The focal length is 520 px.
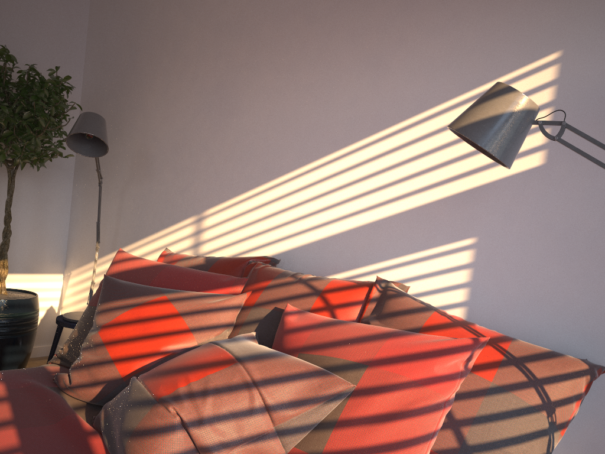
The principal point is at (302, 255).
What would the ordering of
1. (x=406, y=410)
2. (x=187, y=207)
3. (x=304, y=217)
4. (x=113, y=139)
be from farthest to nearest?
(x=113, y=139), (x=187, y=207), (x=304, y=217), (x=406, y=410)

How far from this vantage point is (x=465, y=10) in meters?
1.95

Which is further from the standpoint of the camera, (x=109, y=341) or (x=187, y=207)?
(x=187, y=207)

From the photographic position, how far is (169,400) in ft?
4.28

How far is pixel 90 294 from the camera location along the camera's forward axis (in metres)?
3.12

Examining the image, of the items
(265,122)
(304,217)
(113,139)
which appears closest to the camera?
(304,217)

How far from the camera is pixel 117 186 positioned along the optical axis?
347cm

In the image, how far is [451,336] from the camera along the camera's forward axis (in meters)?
1.62

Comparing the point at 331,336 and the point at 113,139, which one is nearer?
the point at 331,336

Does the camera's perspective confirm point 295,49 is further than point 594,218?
Yes

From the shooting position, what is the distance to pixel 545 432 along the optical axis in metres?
1.45

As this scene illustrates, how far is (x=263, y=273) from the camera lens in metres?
2.20

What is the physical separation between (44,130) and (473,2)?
2.41m

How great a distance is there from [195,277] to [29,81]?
187cm

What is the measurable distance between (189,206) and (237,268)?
30.4 inches

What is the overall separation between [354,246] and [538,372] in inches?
36.9

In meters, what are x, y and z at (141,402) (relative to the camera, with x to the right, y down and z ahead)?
(-0.42, 0.38, 1.36)

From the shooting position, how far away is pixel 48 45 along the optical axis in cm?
361

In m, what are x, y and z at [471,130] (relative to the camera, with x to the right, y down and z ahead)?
(0.41, -0.31, 1.28)

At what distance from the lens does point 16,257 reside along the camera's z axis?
3.63 m

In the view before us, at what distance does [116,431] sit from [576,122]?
1.67m

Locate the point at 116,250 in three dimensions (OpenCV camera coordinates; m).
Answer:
(-1.23, -0.03, 3.45)

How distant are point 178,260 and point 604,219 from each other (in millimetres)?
1819
